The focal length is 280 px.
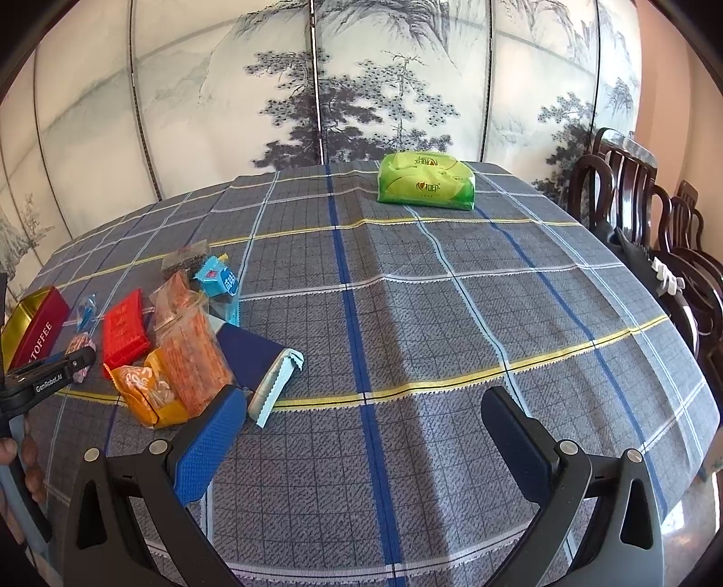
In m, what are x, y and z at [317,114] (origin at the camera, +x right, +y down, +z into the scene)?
(-0.111, -0.469, 0.558)

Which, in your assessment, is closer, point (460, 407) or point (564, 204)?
point (460, 407)

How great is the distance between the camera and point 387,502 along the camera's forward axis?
0.12m

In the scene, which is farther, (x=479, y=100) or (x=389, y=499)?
(x=479, y=100)

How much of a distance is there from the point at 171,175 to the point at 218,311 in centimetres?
67.5

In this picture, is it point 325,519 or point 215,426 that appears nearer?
point 215,426

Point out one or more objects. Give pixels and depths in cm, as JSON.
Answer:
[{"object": "dark blue pouch", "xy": [253, 352], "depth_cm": 17.8}, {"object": "green tissue pack", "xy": [427, 185], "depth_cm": 33.9}]

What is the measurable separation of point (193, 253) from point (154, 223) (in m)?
0.27

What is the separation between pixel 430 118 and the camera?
0.62m

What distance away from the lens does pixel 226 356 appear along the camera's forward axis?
175 mm

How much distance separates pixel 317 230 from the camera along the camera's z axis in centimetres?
32.1

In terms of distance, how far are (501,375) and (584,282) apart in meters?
0.19

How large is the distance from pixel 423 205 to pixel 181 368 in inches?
13.55

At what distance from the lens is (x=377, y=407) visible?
0.544 ft

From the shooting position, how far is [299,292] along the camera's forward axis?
24.5 centimetres

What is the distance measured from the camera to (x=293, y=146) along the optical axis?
0.61m

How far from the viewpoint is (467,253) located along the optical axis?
0.28 metres

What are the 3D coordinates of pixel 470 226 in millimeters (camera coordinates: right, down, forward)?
(136, -100, 325)
